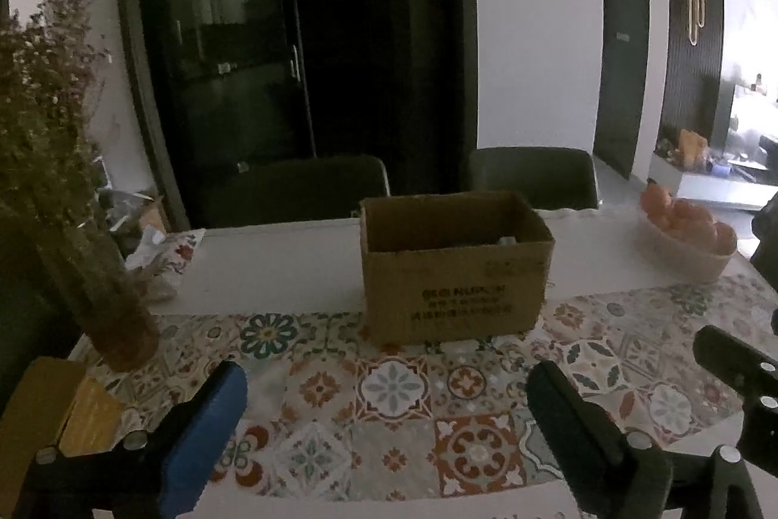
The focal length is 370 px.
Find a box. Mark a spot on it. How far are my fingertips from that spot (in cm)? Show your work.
Where the fingertips would meet: pixel (386, 359), depth ≈ 13.1 cm
Box: pixel (438, 276), depth ≈ 42.7 cm
Ahead = object depth − fingertip depth = 42.7 − 13.1 = 29.6 cm
Right of the fingertips ≈ 6.1 cm
Down from the fingertips ≈ -2.0 cm
Total distance = √(ahead² + right² + down²) = √(29.6² + 6.1² + (-2.0)²) = 30.3 cm
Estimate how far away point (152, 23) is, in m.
1.205
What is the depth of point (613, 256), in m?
0.629
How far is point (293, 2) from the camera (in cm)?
123.0
